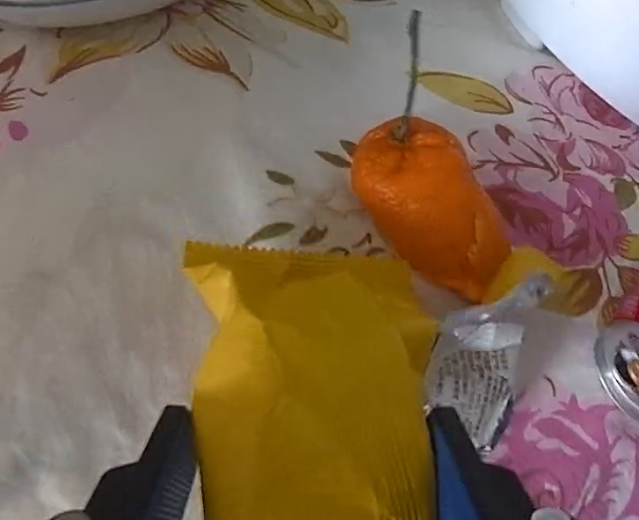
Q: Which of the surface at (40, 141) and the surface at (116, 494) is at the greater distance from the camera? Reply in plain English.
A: When the surface at (40, 141) and the surface at (116, 494) are compared by camera distance, the farther is the surface at (40, 141).
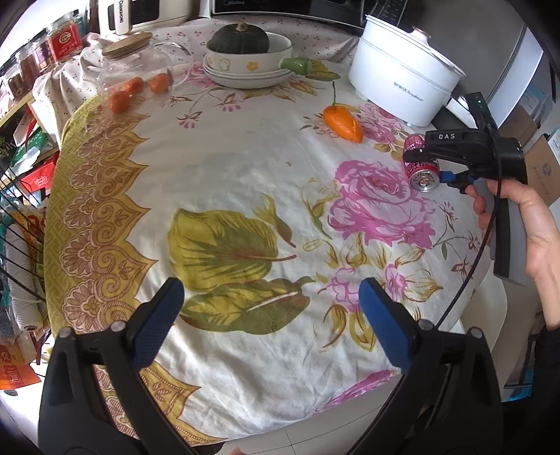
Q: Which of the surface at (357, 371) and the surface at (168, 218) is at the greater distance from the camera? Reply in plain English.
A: When the surface at (357, 371) and the surface at (168, 218) are compared by camera distance, the farther is the surface at (168, 218).
